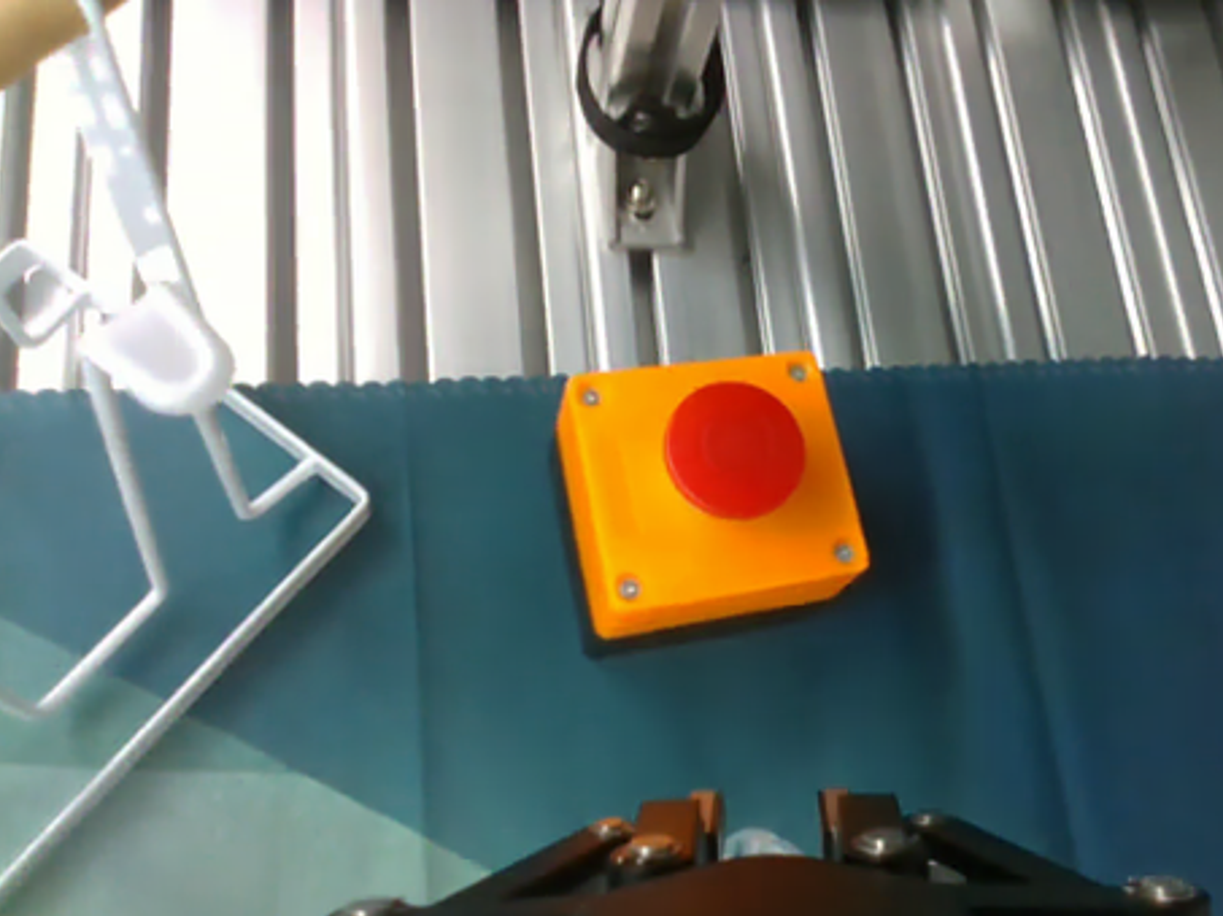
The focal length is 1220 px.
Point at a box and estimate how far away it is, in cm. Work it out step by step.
Location: (711, 498)
Edge pixels: (574, 512), (842, 462)
Size in the image = √((842 - 574)² + (512 - 462)²) = 273 px
Actual size ≈ 7.9 cm
Depth = focal length × actual size / size in the image = 1220 × 7.9 / 273 = 35.3 cm
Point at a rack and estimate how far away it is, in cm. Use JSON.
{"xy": [163, 358], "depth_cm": 22.4}
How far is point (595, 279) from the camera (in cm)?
42.8
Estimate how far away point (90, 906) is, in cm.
32.9
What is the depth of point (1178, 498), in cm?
46.5
